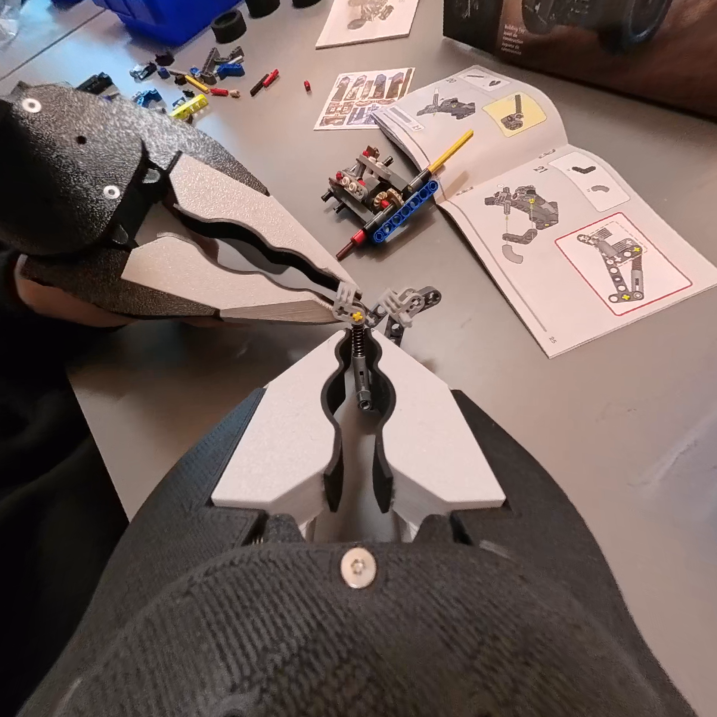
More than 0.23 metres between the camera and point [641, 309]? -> No.
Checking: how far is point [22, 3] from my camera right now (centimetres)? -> 63.4 centimetres.
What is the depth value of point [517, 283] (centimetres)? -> 18.4 centimetres.
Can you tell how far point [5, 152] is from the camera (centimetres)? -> 11.6 centimetres.
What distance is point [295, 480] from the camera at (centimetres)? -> 6.8 centimetres.
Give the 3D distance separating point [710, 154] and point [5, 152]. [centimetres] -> 37.2 centimetres.
